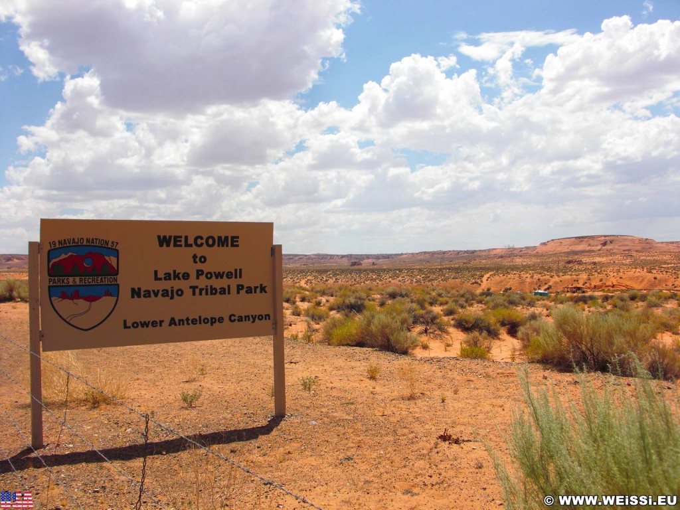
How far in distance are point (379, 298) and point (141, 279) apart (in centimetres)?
2541

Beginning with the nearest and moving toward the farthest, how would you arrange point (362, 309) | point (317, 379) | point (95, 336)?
point (95, 336) → point (317, 379) → point (362, 309)

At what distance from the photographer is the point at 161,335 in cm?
690

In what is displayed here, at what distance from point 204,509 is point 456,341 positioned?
14.7 metres

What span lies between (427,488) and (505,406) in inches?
128

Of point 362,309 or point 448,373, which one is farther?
point 362,309

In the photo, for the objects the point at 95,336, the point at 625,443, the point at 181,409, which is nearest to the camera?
the point at 625,443

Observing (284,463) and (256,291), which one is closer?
(284,463)

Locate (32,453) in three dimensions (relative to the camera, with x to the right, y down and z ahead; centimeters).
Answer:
(-355, 230, 589)

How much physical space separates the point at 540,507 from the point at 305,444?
3.54 m

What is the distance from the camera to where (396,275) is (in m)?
74.8

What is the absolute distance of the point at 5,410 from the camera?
7789 millimetres

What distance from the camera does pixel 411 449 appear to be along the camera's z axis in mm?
6227

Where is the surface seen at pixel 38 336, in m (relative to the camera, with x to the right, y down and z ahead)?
(-3.72, 1.01, 6.30)

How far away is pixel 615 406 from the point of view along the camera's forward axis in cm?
379

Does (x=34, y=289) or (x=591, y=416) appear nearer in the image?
(x=591, y=416)

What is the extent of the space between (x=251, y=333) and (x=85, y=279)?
233 cm

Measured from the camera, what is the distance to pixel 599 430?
11.2 ft

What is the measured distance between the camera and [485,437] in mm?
6523

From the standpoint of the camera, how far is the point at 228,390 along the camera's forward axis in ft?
30.0

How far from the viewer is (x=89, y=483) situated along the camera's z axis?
511cm

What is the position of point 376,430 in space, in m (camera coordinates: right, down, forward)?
(0.49, 2.39, 6.92)

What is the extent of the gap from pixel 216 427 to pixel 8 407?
12.1ft
